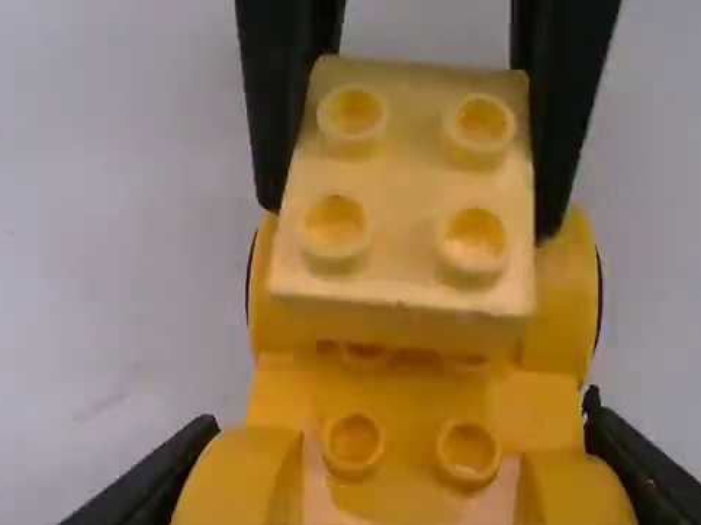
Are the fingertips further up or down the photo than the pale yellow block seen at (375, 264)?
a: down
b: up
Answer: a
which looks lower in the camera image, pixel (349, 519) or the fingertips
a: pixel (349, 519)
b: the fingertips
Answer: a
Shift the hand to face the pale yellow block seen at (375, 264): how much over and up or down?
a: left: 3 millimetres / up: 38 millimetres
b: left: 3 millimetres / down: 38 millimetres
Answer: a
